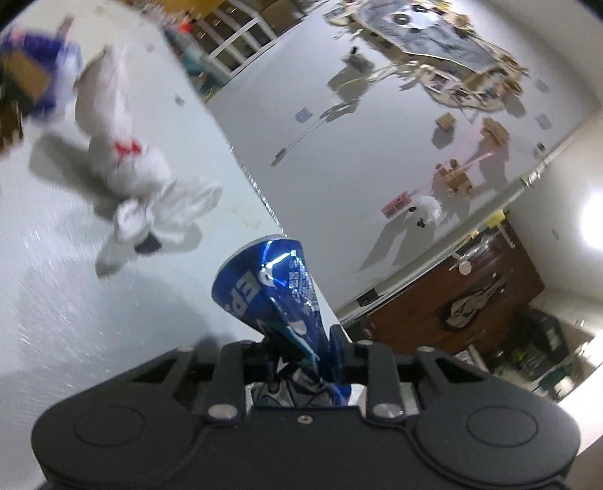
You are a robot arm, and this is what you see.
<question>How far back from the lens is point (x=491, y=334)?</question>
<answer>Approximately 248.6 cm.</answer>
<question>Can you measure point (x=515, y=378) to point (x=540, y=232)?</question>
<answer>approx 136.8 cm</answer>
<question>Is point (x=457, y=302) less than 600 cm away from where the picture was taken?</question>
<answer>Yep.</answer>
